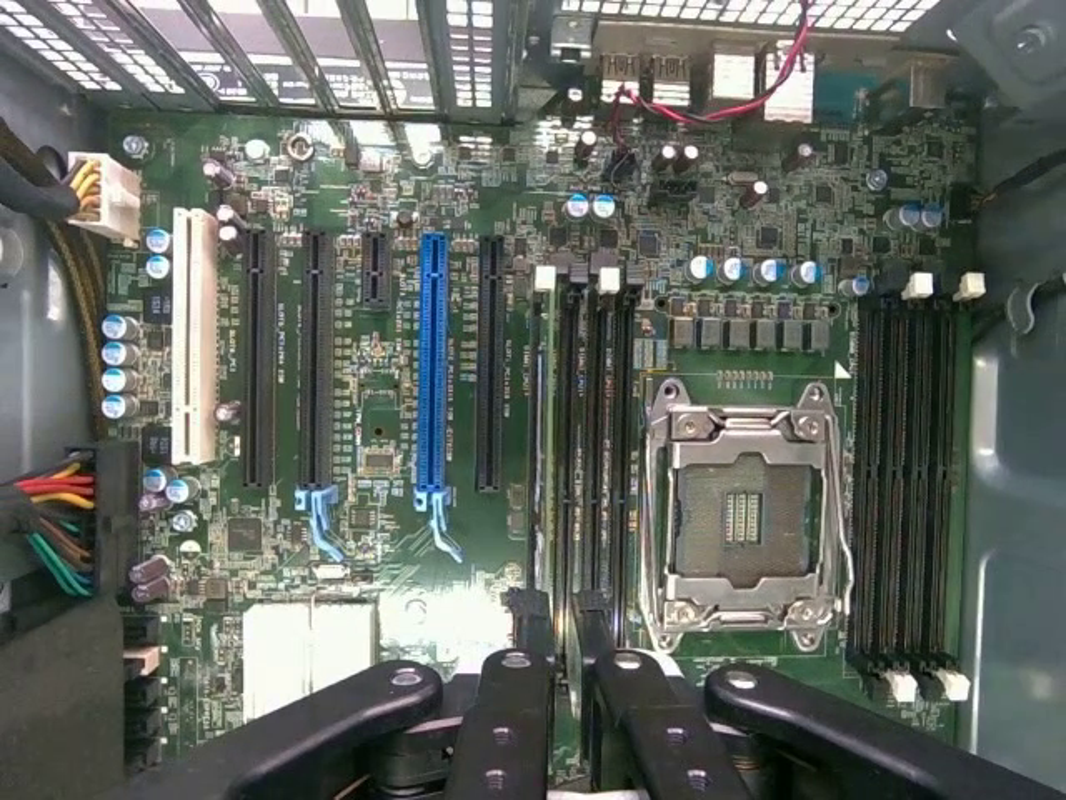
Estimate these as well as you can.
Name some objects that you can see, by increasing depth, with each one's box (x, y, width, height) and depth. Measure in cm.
- multicolored power cable: [0, 453, 95, 144], 19.7 cm
- multicolored power cable: [67, 160, 35, 55], 20.2 cm
- green computer motherboard: [108, 110, 868, 647], 24.2 cm

